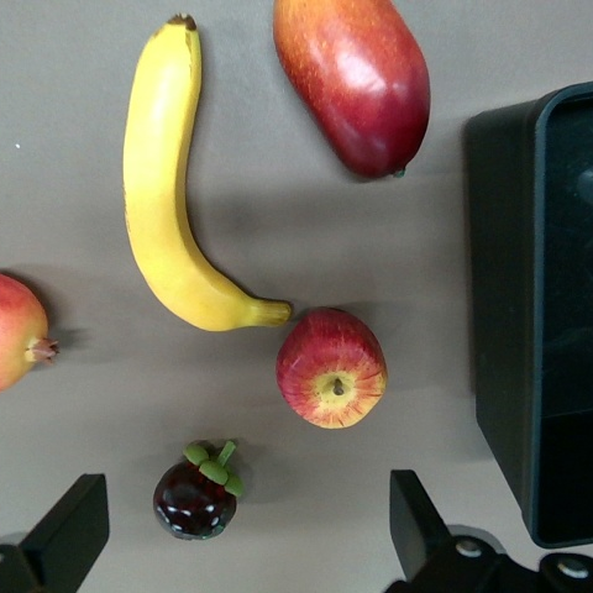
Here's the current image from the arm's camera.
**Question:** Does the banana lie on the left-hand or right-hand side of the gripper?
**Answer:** left

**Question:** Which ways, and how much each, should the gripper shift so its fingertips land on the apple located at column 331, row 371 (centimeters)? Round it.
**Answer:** 4 centimetres right / 1 centimetre up / 12 centimetres forward

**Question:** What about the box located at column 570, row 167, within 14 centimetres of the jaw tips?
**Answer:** no

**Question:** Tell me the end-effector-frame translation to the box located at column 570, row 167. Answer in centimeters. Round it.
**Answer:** 19 centimetres right, 13 centimetres up, 14 centimetres forward

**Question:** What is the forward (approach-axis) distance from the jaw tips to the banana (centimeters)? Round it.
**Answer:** 13 centimetres

